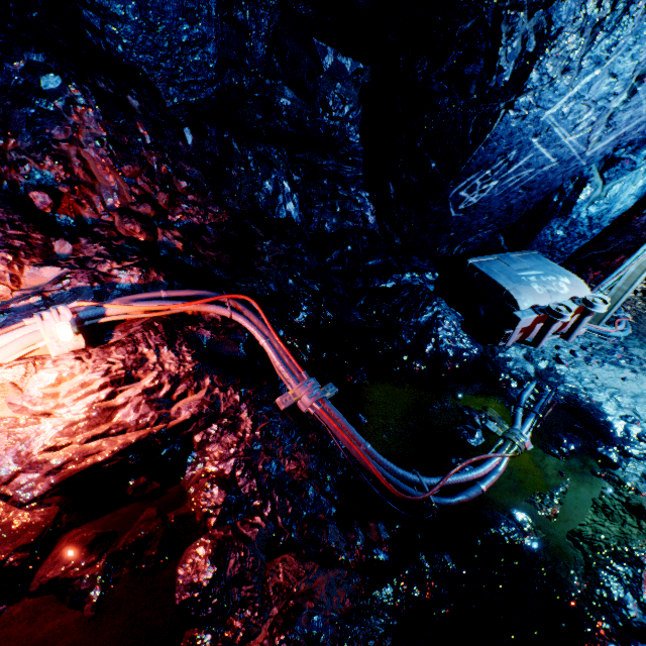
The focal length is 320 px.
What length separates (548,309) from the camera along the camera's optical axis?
385cm

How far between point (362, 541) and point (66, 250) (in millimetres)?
3241

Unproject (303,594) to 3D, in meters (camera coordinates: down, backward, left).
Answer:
(1.45, -1.72, 0.11)

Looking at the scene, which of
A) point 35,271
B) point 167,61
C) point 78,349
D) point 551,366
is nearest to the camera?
point 78,349

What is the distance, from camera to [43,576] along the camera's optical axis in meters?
1.62

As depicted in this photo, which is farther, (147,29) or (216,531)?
(147,29)

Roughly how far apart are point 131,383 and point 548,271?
519cm

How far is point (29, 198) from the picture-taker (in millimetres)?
2670

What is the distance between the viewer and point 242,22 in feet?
8.97

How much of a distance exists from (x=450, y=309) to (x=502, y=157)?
1.83 metres

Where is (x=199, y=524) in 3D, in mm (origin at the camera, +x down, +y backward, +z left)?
(1229, -1972, 755)

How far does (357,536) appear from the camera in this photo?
78.7 inches

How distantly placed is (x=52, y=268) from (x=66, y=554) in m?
2.04

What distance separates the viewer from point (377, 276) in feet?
14.2

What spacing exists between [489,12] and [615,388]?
3926 millimetres

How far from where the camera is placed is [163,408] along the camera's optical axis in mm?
2305

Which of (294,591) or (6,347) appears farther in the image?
(6,347)

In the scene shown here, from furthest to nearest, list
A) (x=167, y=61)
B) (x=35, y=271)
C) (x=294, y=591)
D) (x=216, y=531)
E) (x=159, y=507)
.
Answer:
1. (x=167, y=61)
2. (x=35, y=271)
3. (x=159, y=507)
4. (x=216, y=531)
5. (x=294, y=591)

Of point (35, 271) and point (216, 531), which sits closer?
point (216, 531)

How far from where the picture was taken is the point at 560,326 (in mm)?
4418

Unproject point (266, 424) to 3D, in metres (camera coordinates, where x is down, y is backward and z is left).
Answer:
(0.75, -2.39, 0.41)

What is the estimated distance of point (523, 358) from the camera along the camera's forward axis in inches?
157

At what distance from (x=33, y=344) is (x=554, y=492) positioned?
404cm
